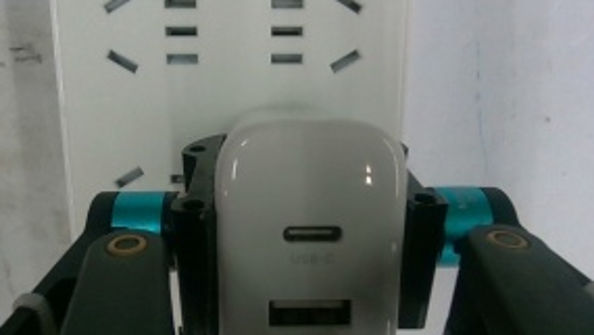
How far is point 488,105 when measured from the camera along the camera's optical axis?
0.493ft

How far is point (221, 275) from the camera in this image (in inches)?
3.36

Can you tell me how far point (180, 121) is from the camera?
110 mm

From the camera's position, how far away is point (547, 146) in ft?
0.51

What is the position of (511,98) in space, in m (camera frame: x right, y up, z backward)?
(0.067, 0.021, -0.151)

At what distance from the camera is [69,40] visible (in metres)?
0.10

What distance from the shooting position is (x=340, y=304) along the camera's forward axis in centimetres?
8.7

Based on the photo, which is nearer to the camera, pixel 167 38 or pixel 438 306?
pixel 167 38

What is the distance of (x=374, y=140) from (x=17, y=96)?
111mm

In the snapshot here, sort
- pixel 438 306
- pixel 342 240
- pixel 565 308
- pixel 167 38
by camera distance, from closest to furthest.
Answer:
1. pixel 565 308
2. pixel 342 240
3. pixel 167 38
4. pixel 438 306

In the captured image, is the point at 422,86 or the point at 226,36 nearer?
the point at 226,36

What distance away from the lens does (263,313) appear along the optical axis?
0.09 m

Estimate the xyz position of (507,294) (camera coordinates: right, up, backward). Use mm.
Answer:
(30, -18, -67)

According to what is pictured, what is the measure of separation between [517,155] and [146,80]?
11.8 cm

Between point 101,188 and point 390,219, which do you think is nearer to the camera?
point 390,219

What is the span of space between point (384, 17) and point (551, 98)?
73 mm

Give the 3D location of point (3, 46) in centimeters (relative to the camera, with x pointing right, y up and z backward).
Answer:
(-8.8, 3.6, -12.9)

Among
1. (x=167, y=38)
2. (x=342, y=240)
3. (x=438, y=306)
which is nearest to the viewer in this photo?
(x=342, y=240)

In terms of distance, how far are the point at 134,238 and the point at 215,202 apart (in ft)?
0.05

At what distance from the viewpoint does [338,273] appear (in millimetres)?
86

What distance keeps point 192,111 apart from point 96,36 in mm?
28

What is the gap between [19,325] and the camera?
0.206 feet

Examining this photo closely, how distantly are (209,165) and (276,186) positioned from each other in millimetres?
23
